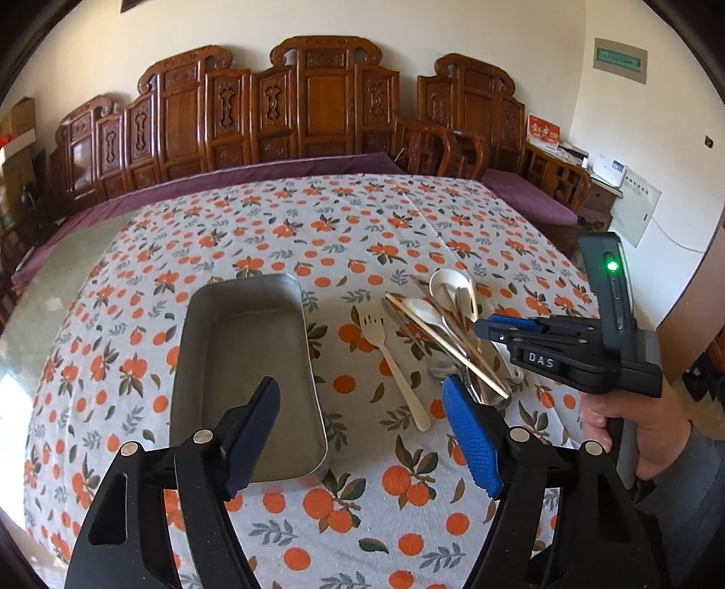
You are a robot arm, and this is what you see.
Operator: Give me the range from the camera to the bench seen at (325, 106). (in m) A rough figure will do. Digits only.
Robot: 1.04
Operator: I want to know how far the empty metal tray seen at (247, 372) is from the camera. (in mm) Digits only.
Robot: 262
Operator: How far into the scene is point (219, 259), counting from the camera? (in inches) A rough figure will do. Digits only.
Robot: 15
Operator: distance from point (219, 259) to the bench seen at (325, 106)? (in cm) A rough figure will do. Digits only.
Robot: 107
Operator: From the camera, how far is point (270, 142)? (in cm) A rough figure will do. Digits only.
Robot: 108
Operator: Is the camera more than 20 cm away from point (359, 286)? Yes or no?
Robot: Yes.
